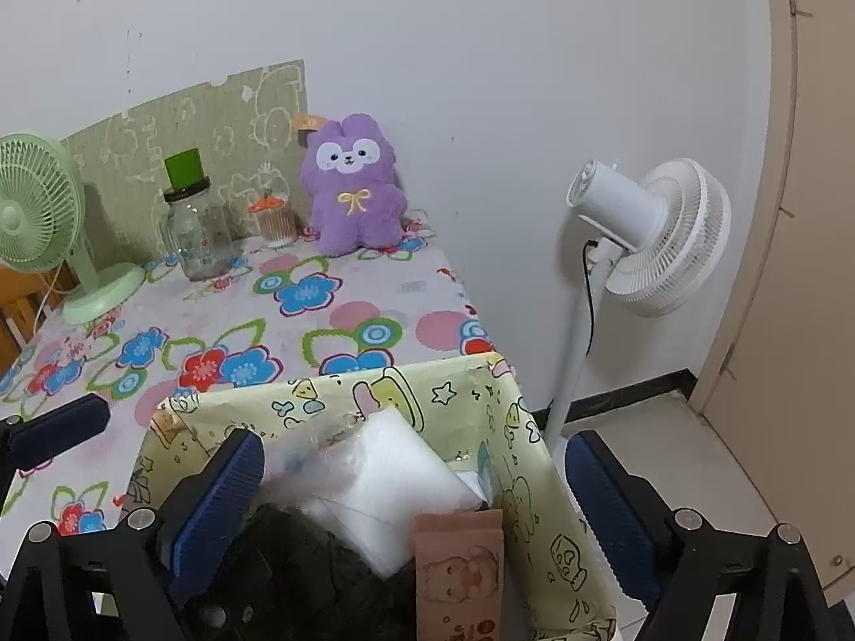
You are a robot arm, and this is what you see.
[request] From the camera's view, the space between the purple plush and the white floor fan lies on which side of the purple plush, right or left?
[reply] right
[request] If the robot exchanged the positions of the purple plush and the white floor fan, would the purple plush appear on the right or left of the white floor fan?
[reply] right
